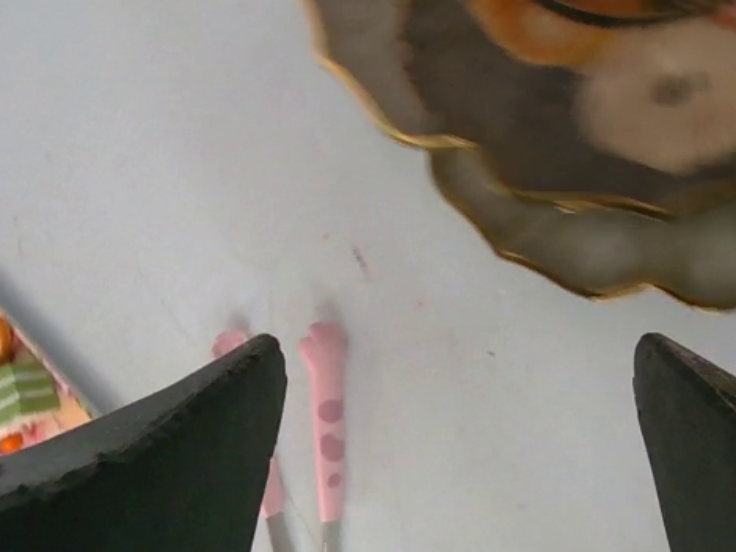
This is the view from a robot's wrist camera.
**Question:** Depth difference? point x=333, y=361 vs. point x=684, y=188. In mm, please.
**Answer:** About 114 millimetres

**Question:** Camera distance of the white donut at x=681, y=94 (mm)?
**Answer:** About 238 millimetres

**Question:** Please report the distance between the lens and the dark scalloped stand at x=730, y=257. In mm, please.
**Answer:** About 234 millimetres

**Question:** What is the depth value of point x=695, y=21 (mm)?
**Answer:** About 234 millimetres

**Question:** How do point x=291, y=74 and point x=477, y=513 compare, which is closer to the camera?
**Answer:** Point x=477, y=513

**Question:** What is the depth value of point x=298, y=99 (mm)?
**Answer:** About 373 millimetres

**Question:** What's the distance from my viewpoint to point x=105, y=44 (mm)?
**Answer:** About 451 millimetres

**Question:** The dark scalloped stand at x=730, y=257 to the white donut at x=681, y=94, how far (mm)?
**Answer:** About 64 millimetres

